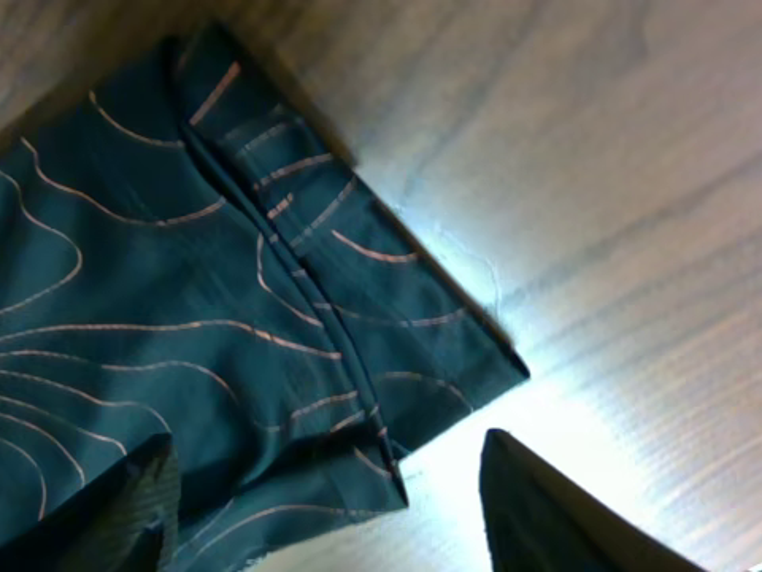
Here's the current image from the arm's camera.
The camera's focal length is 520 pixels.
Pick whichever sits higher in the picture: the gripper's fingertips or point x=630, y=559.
the gripper's fingertips
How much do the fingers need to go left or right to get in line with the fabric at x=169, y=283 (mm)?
left: 43mm
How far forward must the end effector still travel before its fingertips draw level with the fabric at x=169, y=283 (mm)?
55mm
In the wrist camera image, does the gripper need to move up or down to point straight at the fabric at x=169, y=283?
up
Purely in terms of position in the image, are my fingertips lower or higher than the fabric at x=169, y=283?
lower
